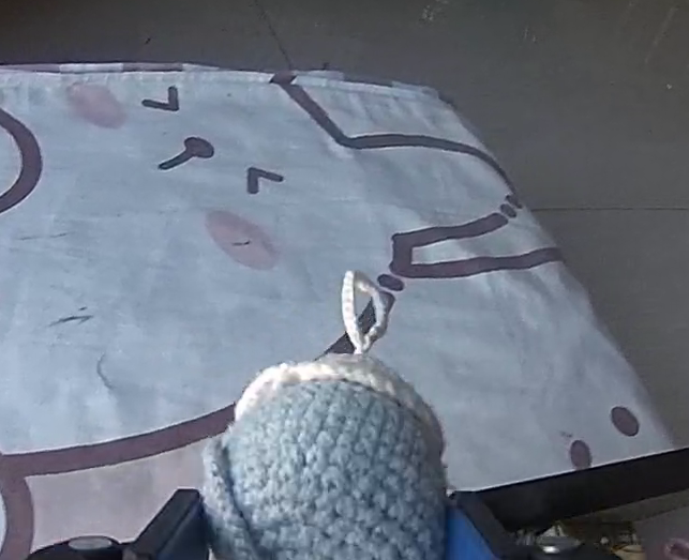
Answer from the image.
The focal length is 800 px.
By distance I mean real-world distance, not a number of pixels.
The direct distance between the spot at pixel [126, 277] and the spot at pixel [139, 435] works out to 3.6 inches.
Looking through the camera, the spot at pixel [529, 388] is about 16.0 inches away.
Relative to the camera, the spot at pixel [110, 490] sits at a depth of 12.0 inches.
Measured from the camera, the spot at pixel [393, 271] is 17.3 inches away.
